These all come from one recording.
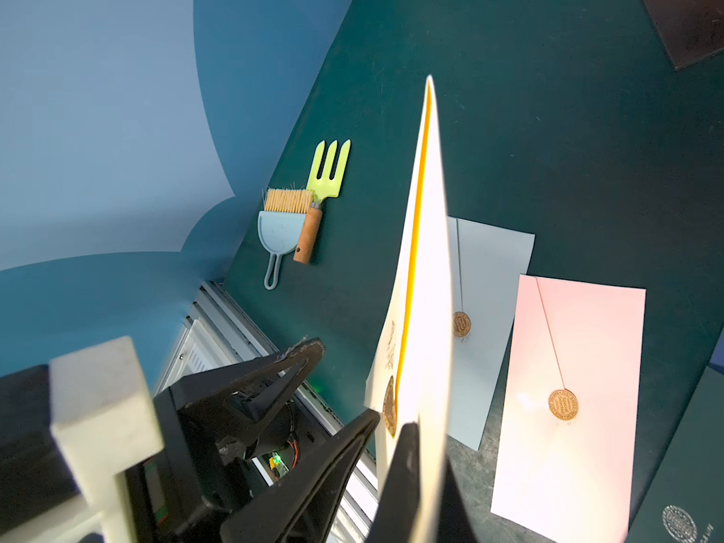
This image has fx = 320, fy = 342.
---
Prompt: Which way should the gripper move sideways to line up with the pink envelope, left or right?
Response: Right

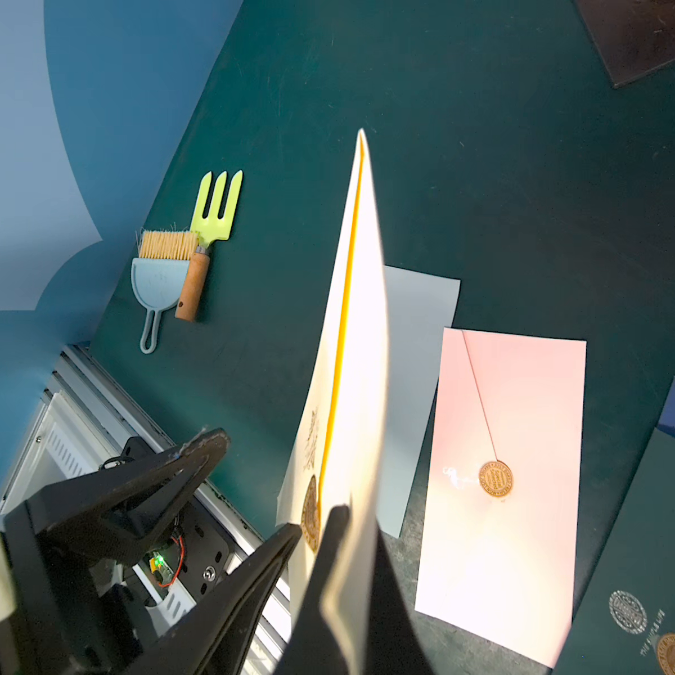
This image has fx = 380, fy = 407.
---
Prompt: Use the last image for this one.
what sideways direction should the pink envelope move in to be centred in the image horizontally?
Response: Left

